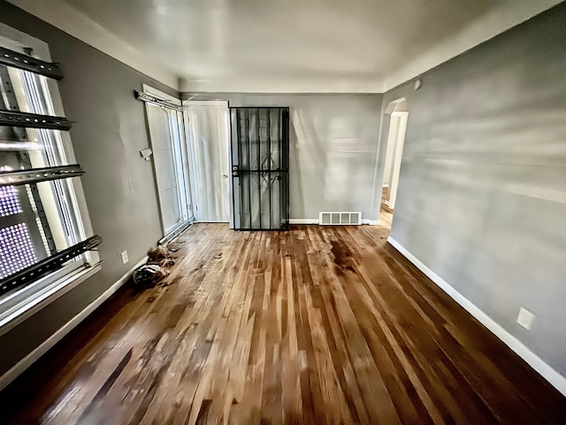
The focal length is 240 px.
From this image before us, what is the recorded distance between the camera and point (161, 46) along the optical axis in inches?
102

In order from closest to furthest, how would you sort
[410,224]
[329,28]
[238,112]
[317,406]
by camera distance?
[317,406], [329,28], [410,224], [238,112]

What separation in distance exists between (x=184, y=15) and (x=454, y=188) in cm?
287

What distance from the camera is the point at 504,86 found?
1835mm

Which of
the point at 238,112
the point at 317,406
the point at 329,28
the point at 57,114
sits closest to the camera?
the point at 317,406

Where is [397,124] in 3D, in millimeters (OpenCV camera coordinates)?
(2870, -2205, 6012)

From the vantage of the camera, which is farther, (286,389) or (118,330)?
(118,330)

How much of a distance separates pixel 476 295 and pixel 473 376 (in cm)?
79

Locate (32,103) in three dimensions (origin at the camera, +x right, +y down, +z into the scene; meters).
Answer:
(-1.80, -0.78, 1.72)

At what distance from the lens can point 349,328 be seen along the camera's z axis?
201 cm

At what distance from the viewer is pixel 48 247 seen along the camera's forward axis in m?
1.84

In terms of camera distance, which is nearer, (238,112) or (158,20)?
(158,20)

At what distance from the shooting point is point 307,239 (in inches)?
153

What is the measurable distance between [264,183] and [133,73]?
2.32 m

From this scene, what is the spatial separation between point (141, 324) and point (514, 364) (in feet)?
9.33

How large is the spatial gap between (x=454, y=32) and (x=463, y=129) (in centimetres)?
87

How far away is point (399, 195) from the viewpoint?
3494 millimetres

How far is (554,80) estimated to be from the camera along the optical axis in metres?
1.50

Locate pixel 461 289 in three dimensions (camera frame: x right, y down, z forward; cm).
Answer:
(171, 73, 230)

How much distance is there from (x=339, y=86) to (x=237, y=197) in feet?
8.26

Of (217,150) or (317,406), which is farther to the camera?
(217,150)

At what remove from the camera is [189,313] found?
2.17 m

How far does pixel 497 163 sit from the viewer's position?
1.91m
